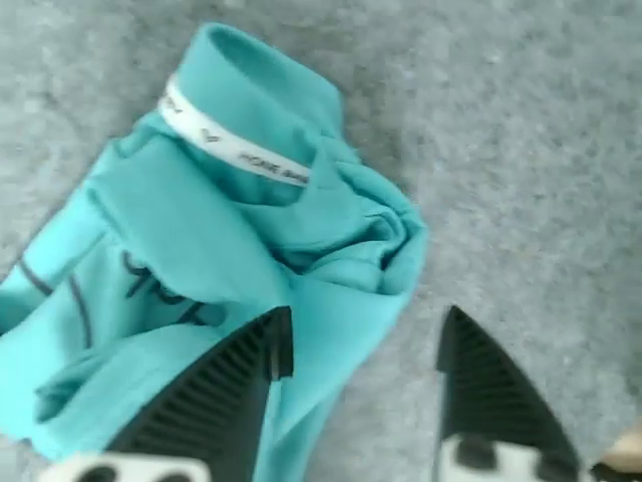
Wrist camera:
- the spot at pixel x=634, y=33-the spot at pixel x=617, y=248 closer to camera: the spot at pixel x=634, y=33
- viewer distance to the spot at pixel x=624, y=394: 6.7 inches
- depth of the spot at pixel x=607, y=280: 5.9 inches
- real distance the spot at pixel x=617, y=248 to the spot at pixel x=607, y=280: 0.5 inches
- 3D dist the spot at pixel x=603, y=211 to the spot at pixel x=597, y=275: 0.9 inches
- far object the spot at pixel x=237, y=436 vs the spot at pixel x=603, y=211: the spot at pixel x=603, y=211
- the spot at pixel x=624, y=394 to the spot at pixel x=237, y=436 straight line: 6.1 inches
